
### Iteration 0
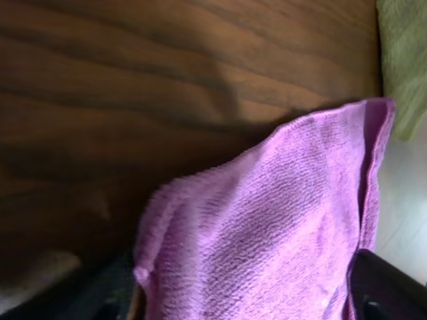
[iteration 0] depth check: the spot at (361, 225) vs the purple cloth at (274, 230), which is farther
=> spot at (361, 225)
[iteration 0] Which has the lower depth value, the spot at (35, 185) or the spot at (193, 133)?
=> spot at (35, 185)

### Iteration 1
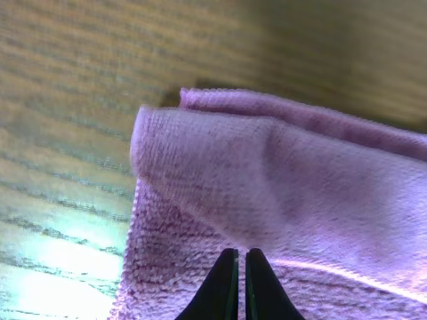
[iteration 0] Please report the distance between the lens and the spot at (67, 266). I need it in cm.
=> 9.0
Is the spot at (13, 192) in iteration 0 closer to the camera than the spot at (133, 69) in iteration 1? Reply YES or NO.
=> YES
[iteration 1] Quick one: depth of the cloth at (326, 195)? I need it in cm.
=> 12.0
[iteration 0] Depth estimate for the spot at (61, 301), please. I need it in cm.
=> 6.3
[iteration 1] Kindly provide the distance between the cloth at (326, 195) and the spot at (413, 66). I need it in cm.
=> 8.2
